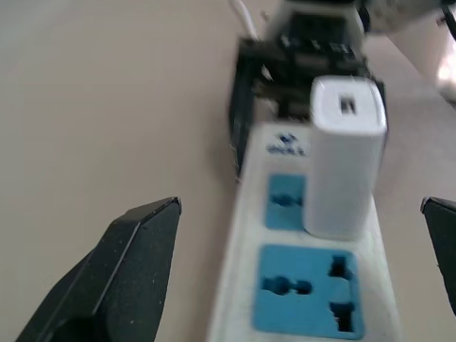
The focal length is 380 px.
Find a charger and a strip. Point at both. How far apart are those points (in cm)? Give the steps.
Charger: pixel (346, 158), depth ≈ 11.7 cm
Strip: pixel (297, 314), depth ≈ 10.6 cm
Gap in the image plane ≈ 4.8 cm
Depth gap = 11.7 - 10.6 = 1.1 cm
Total distance = √(gap in the image plane² + depth gap²) = √(4.8² + 1.1²) = 4.9 cm
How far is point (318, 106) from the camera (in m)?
0.122
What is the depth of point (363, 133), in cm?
11.2
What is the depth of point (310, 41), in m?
0.213
